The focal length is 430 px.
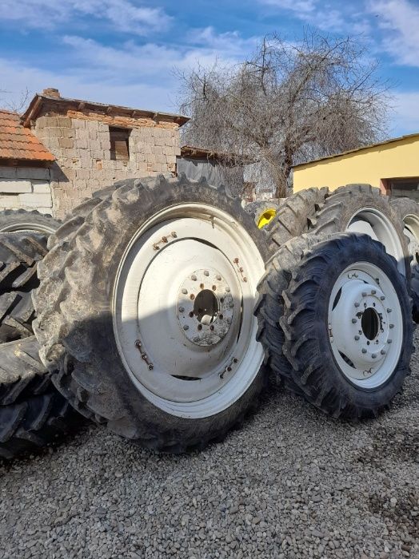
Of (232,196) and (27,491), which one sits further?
(232,196)

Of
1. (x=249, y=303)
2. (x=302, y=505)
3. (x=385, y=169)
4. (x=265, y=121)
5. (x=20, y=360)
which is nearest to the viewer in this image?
(x=302, y=505)

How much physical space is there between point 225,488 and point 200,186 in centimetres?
154

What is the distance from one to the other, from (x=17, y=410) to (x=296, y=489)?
4.70ft

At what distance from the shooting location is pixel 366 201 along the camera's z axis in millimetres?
3941

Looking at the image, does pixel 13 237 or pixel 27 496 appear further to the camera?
pixel 13 237

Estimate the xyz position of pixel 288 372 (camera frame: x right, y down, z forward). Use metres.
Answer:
(0.45, 0.53, 2.45)

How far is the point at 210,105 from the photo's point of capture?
17.2 m

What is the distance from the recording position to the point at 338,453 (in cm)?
229

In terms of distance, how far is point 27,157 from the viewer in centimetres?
978

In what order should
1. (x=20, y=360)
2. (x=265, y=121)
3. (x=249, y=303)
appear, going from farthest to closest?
(x=265, y=121) → (x=249, y=303) → (x=20, y=360)

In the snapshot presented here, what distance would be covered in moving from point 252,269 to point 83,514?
5.22ft

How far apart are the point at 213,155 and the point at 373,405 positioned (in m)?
14.7

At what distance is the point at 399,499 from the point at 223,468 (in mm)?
822

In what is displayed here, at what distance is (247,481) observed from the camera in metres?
2.07

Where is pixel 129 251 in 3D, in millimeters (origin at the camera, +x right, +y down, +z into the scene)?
(-381, -131, 2020)

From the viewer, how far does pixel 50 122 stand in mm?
10469

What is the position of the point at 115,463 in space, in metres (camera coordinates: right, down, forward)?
(-0.49, 0.96, 2.23)

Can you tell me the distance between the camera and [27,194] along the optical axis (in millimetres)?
10227

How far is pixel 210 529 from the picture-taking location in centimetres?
177

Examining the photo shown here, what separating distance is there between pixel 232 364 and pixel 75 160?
9.71m

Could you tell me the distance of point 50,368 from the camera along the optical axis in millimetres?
1916
